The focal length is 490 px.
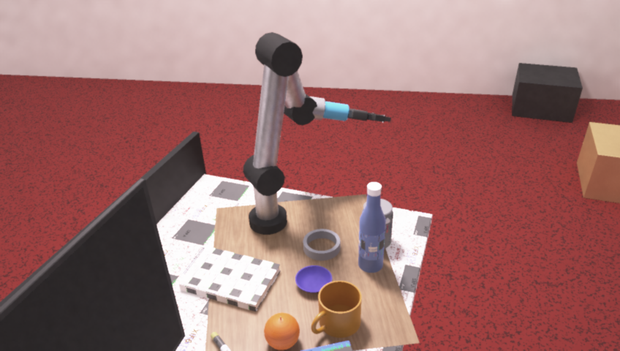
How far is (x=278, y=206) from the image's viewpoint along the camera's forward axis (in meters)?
1.35

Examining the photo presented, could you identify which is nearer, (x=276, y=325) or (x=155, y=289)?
(x=155, y=289)

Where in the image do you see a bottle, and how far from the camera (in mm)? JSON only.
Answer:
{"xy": [372, 232], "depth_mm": 1105}

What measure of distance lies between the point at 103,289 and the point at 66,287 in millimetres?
72

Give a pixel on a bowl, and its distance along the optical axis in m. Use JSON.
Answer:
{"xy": [313, 278], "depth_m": 1.160}

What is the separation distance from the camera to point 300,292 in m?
1.13

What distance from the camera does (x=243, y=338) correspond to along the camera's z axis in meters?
1.03

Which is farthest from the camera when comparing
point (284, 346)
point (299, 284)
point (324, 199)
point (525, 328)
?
point (525, 328)

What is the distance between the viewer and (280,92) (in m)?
1.13

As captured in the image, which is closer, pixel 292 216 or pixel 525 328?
pixel 292 216

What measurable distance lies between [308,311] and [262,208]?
0.32 meters

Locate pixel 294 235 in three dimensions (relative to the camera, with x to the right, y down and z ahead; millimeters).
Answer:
(-42, 158, 1300)

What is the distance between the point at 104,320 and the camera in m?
0.69

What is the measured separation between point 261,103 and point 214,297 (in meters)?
0.46

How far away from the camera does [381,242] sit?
1.13 meters

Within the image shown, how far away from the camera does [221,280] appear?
1139 millimetres

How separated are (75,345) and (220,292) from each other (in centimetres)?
47.6

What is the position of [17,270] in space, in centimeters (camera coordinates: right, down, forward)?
(-146.5, 47.9, 246.2)

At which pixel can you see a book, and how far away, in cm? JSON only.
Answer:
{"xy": [230, 278], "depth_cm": 114.4}

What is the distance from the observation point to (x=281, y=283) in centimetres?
115.5
